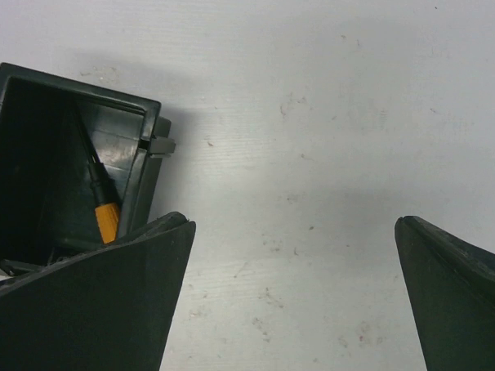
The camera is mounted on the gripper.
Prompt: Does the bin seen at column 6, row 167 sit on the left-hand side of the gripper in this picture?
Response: Yes

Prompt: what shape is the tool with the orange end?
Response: it's long and thin, with a thicker handle at the orange end.

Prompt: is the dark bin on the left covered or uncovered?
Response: uncovered, open at the top

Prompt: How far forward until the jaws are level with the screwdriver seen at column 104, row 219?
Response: 9.6 centimeters ahead.

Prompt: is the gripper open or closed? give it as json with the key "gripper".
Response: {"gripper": "open"}

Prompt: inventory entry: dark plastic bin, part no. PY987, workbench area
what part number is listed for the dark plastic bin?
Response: the part number listed is PY987.

